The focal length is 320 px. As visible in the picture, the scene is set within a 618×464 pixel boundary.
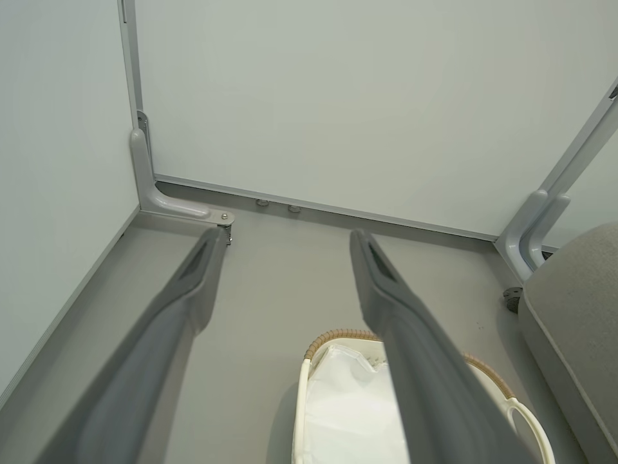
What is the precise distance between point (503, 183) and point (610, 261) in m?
0.313

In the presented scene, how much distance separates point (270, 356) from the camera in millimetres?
574

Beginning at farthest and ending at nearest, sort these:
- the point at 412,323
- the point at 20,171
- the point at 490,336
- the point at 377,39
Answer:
the point at 490,336 > the point at 377,39 > the point at 20,171 > the point at 412,323

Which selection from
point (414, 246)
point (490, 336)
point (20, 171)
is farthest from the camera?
point (414, 246)

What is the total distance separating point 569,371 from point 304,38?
0.752 m

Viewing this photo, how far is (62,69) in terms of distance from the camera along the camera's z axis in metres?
0.350

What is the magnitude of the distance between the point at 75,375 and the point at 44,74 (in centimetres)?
44.4

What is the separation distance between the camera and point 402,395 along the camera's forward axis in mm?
71

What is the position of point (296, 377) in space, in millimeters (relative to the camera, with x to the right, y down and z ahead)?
(-22, 256, 558)

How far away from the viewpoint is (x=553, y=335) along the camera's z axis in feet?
1.960

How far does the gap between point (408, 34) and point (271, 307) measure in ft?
1.942

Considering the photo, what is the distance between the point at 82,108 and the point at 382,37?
53.3 centimetres

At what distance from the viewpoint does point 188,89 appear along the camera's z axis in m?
0.637

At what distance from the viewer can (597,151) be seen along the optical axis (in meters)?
0.748

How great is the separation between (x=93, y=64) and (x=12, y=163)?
0.653 ft

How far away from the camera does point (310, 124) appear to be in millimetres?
694

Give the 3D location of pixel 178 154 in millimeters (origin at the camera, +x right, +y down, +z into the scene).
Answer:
(-315, -189, 731)

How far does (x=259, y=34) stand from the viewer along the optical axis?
0.579m

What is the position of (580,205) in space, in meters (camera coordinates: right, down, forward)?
(0.695, -0.067, 0.845)

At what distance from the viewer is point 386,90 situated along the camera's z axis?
2.141 ft

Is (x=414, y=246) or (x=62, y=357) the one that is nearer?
(x=62, y=357)

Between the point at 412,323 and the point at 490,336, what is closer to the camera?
the point at 412,323

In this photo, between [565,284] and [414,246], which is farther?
[414,246]
